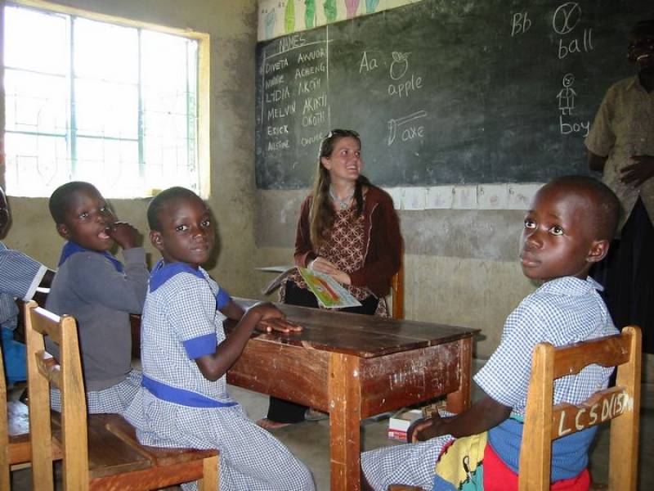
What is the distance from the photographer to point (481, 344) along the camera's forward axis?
4.64 metres

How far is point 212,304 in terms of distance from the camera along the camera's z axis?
168 cm

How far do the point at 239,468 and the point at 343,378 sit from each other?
41cm

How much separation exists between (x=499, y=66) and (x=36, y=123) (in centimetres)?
364

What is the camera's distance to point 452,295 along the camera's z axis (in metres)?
4.81

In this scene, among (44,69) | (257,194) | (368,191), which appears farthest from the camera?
(257,194)

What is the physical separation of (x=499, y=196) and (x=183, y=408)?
330 cm

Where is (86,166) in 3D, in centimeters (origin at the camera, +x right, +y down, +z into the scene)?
(-205, -67, 551)

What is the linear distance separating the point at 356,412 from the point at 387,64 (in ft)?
13.5

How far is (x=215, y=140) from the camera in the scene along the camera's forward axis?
623 cm

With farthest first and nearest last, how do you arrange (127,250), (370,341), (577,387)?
1. (127,250)
2. (370,341)
3. (577,387)

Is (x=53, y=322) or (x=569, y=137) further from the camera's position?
(x=569, y=137)

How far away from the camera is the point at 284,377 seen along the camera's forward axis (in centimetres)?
174

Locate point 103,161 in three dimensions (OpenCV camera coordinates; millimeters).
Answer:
(-1943, -728, 5609)

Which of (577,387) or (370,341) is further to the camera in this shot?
(370,341)

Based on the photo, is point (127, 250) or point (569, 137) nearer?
point (127, 250)

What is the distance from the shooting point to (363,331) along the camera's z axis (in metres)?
1.81

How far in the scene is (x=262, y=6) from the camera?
21.0 ft

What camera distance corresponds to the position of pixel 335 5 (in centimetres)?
560

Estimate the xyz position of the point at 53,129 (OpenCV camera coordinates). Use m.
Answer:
(-2.26, -0.95, 5.32)

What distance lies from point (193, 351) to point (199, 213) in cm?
40

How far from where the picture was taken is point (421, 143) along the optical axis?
495cm

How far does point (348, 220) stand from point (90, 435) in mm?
1712
